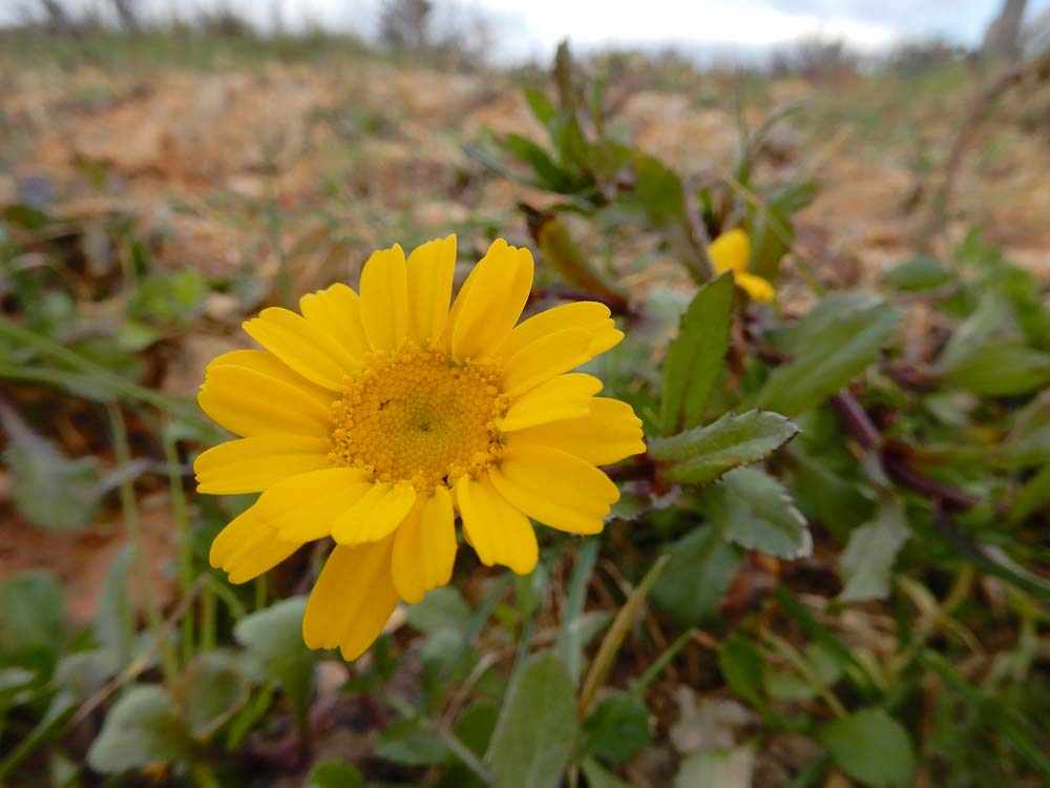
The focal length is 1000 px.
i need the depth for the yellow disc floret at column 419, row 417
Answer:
About 9.3 centimeters.
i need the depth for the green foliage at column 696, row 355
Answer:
About 10.1 centimeters.
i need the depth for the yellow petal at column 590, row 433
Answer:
About 8.3 centimeters.
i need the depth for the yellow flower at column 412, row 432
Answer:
About 9.2 centimeters.
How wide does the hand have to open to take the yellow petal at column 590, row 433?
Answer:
About 0.5 centimeters.
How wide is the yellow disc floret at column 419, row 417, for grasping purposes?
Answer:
About 1.5 centimeters.
